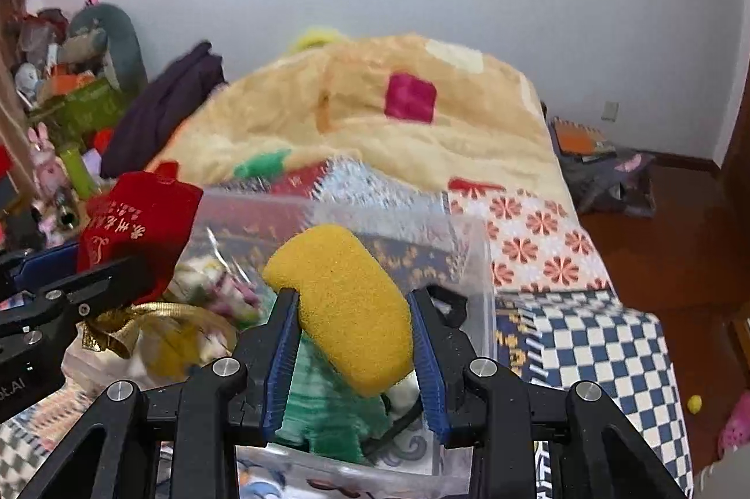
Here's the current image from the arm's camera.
The yellow sponge seen at (352, 309) lies at a distance from the green knitted cloth seen at (326, 413) of about 6 centimeters.
The yellow sponge lies at roughly 12 centimeters from the camera.
The width across the yellow sponge works out to 3 centimeters.
From one end to the other, the yellow sponge is roughly 6 centimeters.
